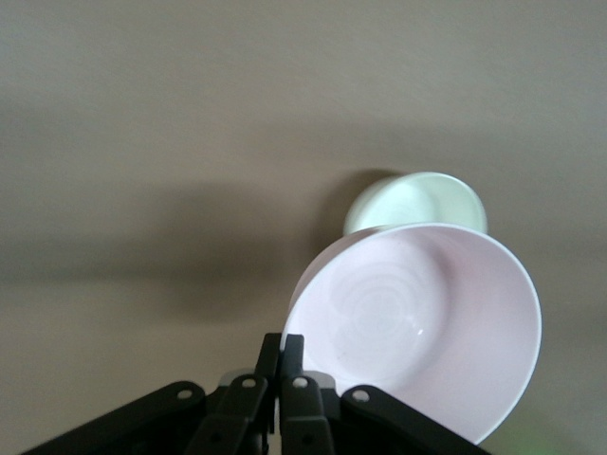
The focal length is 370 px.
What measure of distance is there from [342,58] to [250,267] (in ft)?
0.595

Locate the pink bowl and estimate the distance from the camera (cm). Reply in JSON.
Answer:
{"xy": [417, 327], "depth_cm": 19.7}

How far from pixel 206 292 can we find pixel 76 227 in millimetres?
109

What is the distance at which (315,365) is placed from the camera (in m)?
0.189

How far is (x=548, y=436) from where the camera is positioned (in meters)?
0.479

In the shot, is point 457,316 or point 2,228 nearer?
point 457,316

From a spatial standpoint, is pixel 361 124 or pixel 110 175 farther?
pixel 361 124

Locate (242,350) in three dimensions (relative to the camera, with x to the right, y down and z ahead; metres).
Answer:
(-0.058, 0.108, 0.333)

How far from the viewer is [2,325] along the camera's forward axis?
0.910ft

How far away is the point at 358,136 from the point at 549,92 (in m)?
0.185

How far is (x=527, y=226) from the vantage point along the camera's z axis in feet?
1.207

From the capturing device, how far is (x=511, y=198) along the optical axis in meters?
0.353

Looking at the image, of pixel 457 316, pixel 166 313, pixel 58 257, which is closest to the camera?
pixel 457 316

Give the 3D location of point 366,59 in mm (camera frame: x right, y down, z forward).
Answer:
(46, -133, 282)

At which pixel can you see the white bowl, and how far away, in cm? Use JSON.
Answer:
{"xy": [414, 199], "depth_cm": 31.0}

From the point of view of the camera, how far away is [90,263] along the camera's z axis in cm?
27.9

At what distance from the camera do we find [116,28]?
23.8 centimetres

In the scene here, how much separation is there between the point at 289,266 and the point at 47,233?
0.605ft

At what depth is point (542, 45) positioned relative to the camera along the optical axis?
0.313 meters
